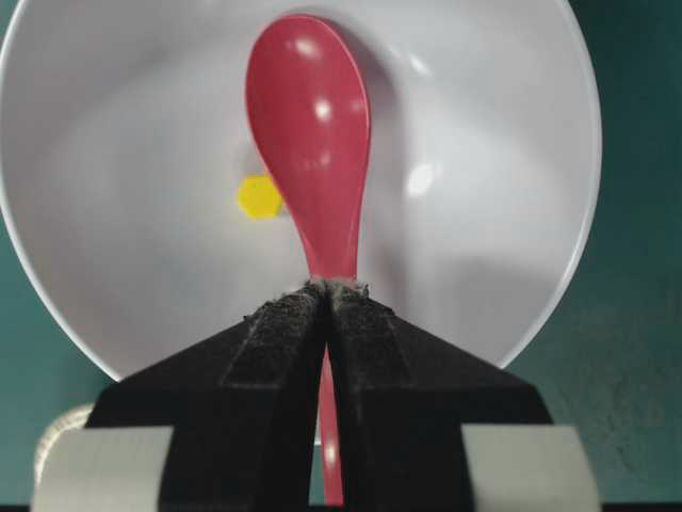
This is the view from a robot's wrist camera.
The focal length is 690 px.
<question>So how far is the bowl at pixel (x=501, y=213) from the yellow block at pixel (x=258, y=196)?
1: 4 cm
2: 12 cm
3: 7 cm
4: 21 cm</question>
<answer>3</answer>
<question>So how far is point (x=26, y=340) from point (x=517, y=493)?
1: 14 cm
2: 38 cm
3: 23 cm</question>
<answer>3</answer>
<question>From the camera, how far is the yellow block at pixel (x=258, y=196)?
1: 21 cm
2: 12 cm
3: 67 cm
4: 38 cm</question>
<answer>1</answer>
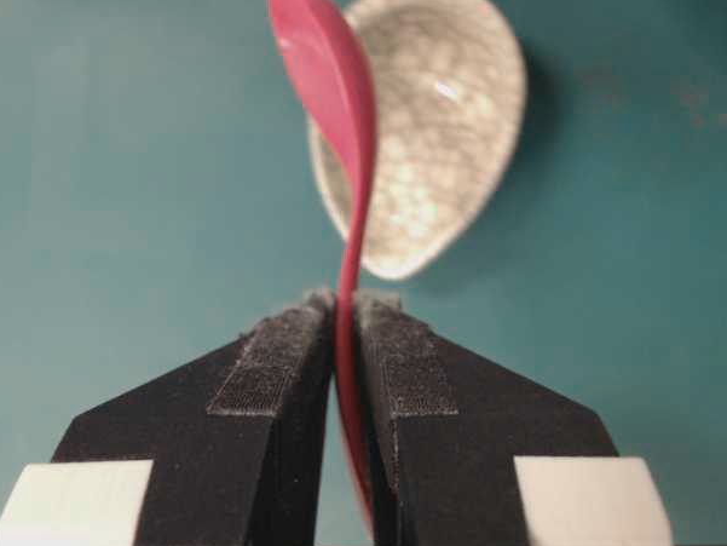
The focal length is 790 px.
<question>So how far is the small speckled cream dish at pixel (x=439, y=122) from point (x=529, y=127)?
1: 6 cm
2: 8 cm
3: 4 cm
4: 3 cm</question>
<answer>4</answer>
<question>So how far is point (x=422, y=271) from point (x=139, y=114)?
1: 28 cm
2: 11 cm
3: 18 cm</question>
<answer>2</answer>
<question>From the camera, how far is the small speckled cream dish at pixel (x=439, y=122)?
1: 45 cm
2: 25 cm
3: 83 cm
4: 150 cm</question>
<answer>2</answer>
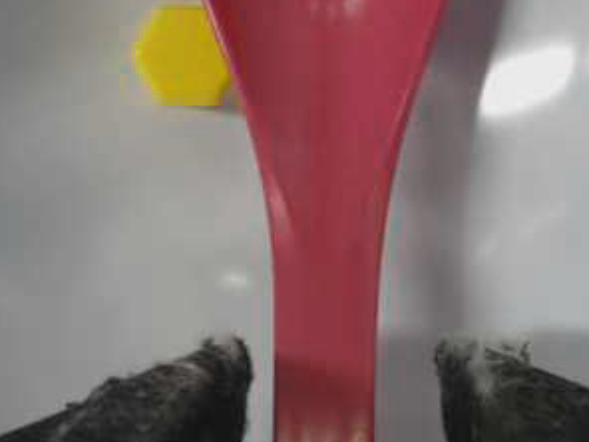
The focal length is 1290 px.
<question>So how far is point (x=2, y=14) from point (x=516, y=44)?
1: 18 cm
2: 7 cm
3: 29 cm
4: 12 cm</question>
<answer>2</answer>
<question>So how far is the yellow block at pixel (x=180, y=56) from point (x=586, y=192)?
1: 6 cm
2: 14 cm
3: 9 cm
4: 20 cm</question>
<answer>1</answer>
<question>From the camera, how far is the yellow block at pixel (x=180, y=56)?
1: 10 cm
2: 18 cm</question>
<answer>2</answer>
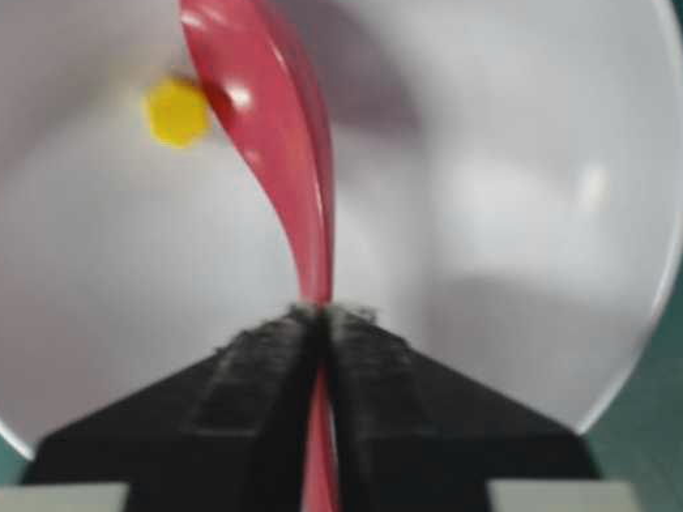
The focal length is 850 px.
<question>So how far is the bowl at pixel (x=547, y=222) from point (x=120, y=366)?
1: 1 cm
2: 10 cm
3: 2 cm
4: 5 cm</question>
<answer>2</answer>
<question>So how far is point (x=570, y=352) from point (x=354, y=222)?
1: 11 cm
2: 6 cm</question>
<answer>2</answer>
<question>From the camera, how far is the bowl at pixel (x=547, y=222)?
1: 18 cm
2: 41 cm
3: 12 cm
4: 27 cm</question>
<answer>1</answer>
